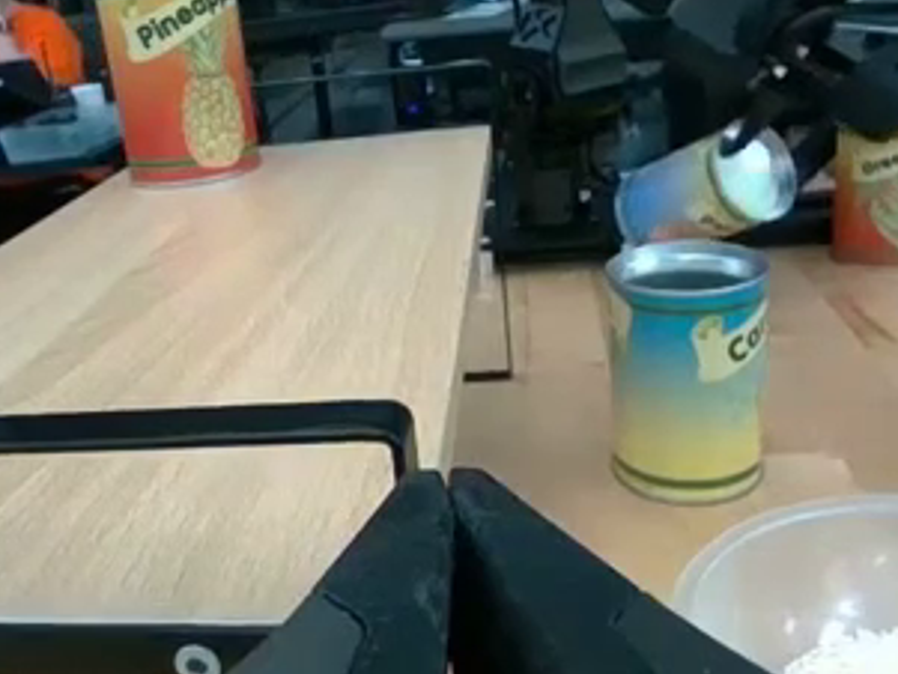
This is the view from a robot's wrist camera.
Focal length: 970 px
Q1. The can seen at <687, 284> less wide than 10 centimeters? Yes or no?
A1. yes

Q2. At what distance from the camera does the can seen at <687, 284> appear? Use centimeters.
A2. 40.0 centimeters from the camera.

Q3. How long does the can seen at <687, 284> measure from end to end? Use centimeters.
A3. Around 11.4 centimeters, longest side.

